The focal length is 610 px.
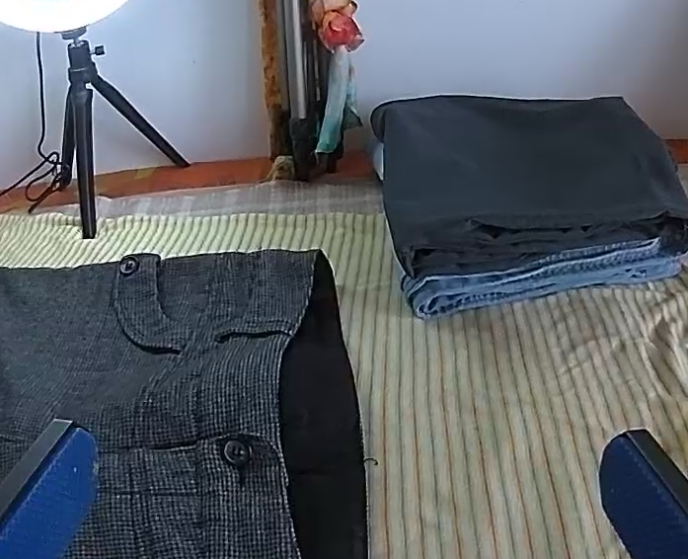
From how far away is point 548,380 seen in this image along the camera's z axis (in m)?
0.38

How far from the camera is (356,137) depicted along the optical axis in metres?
0.69

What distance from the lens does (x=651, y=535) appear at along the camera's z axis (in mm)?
86

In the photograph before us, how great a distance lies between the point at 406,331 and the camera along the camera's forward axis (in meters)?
0.43

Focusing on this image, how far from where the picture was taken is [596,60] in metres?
0.64

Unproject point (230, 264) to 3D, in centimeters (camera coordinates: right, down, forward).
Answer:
(-8.8, -1.2, 46.7)

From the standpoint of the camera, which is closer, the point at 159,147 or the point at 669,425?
the point at 669,425

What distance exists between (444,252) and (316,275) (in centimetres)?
9.9

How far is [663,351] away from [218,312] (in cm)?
32.1

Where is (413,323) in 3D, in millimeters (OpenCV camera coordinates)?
(50, 32, 442)

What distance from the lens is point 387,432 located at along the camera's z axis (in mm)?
361

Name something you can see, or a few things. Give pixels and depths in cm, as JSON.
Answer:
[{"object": "yellow striped sheet", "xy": [499, 454], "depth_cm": 33.6}]

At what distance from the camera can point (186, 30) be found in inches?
24.34

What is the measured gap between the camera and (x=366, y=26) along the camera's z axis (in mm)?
622

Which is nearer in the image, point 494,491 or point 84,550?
point 84,550

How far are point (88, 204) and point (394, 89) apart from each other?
1.172 feet

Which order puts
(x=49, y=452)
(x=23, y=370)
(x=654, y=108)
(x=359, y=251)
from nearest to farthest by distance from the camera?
(x=49, y=452), (x=23, y=370), (x=359, y=251), (x=654, y=108)

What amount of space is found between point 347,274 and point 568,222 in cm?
18.2
